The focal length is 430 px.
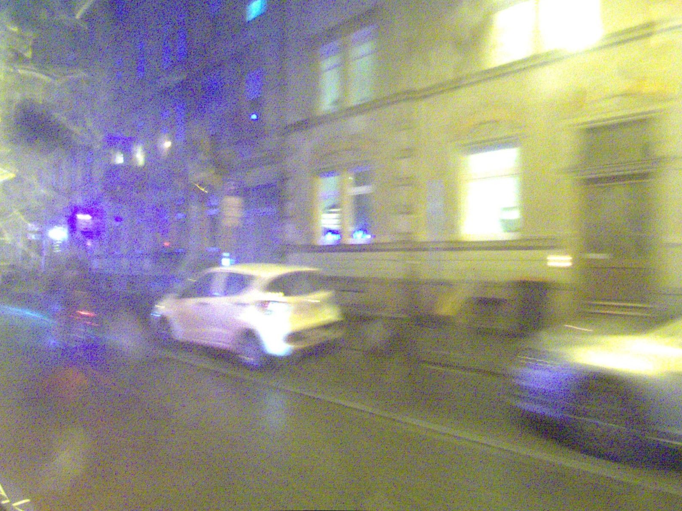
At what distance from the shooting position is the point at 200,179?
13.8 meters

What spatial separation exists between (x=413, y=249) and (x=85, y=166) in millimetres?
20593

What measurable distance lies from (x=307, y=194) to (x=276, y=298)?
6.02 metres

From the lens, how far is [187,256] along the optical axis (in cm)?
1555

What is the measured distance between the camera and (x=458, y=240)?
29.7ft

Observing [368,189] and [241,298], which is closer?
[241,298]

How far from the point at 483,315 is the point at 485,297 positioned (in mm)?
413

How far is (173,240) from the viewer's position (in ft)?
54.7

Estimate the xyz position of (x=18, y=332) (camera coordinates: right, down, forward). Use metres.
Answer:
(-7.09, 1.66, 9.09)

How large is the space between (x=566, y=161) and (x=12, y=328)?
12.2 m

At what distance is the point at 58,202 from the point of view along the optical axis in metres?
24.4

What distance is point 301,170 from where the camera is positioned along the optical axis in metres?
11.8

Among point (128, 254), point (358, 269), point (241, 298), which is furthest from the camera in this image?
point (128, 254)

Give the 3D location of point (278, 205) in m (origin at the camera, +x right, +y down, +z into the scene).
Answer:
(-1.81, -1.40, 12.35)

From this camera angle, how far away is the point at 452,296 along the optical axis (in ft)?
29.7

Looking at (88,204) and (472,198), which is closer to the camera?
(472,198)

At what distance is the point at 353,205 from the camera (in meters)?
11.2

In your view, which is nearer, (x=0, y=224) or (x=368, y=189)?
(x=368, y=189)

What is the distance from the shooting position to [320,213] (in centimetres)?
1167

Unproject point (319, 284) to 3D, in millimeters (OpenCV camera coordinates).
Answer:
(-343, 445, 6799)

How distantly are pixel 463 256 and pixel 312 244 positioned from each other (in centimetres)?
419

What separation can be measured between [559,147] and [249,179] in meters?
8.83

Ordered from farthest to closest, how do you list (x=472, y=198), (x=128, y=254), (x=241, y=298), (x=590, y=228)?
(x=128, y=254) → (x=472, y=198) → (x=590, y=228) → (x=241, y=298)
